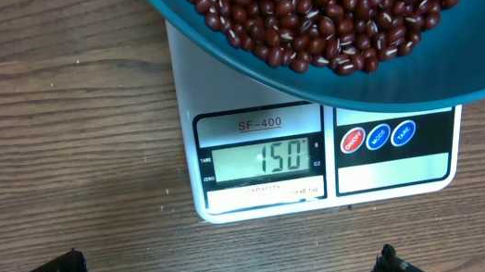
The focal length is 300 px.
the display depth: 16.2 cm
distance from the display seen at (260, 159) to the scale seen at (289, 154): 1.6 cm
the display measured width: 1.8 cm
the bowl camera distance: 9.9 cm
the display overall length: 5.2 cm
